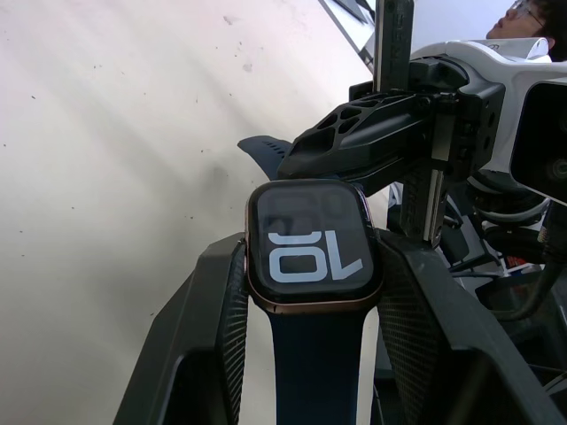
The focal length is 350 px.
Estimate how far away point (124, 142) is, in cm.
16.9
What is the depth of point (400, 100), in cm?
12.8
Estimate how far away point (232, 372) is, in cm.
6.7
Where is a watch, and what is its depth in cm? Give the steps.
Position in the image: (314, 252)
Edge pixels: (255, 302), (376, 302)
Apparent size = 376 - 255 = 121 px
Actual size ≈ 2.9 cm
Depth = focal length · actual size / apparent size = 350 · 2.9 / 121 = 8.4 cm
